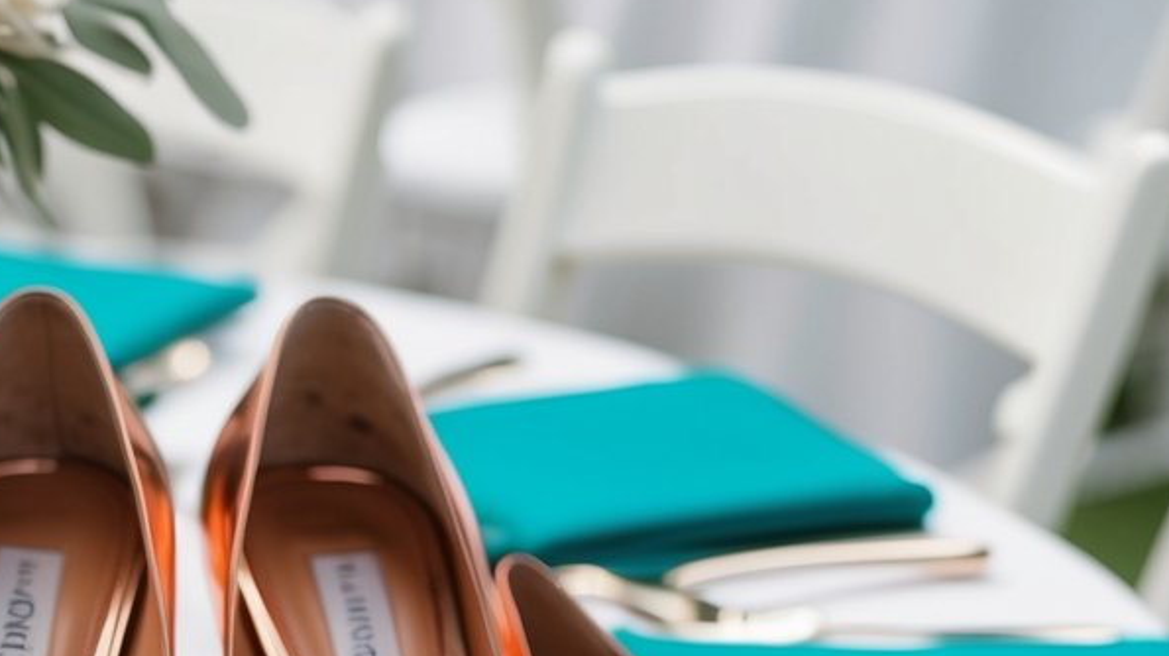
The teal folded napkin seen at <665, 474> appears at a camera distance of 952mm.
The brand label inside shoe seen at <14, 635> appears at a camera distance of 813mm.
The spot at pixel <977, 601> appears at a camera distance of 911mm.
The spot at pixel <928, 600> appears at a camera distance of 913mm.
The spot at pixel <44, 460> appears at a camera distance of 867mm.
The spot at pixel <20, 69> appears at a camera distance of 831mm.
